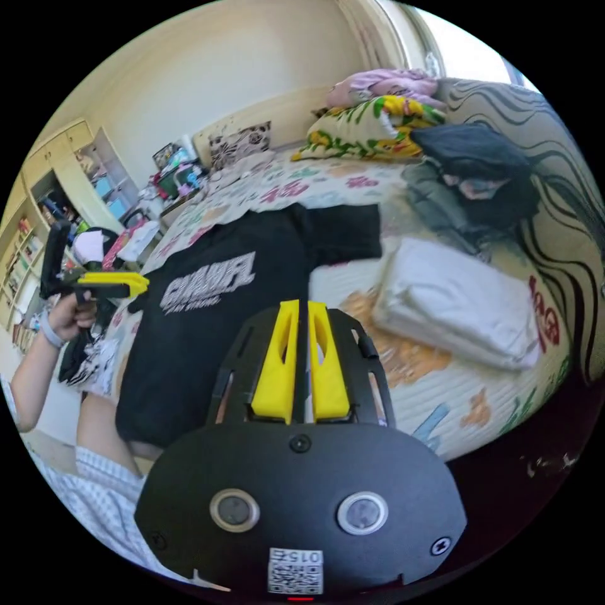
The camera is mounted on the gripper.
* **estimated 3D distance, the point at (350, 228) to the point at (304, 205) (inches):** 8.9
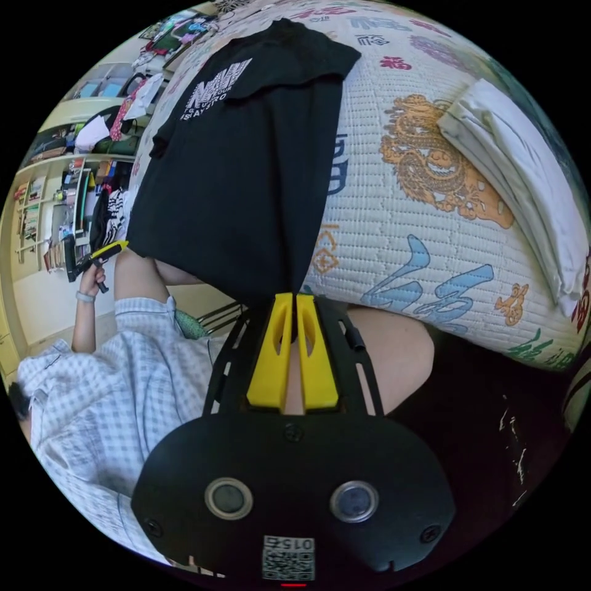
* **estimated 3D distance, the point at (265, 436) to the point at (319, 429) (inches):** 0.7
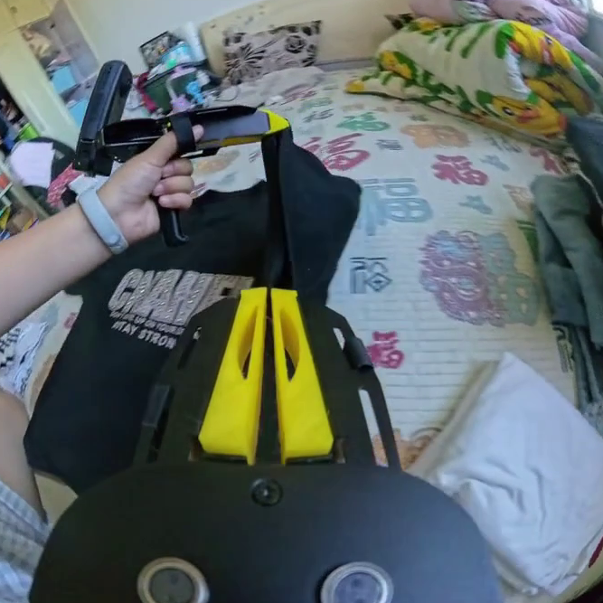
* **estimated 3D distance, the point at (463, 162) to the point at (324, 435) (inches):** 26.2
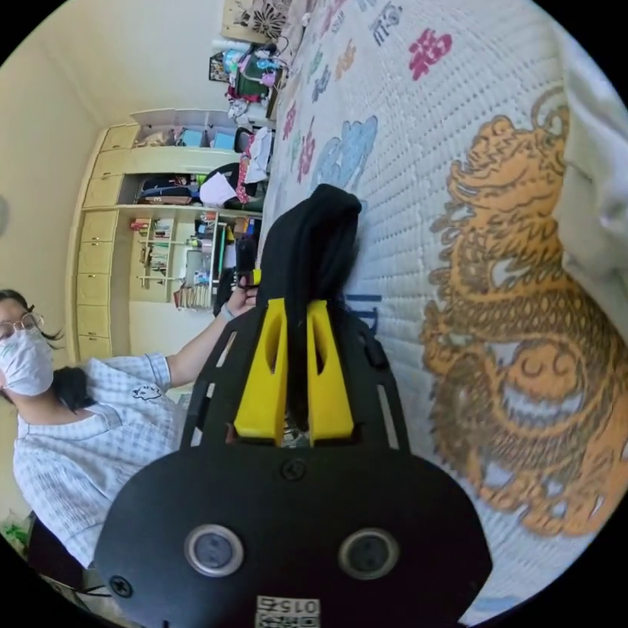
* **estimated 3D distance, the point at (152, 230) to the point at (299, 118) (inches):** 119.2
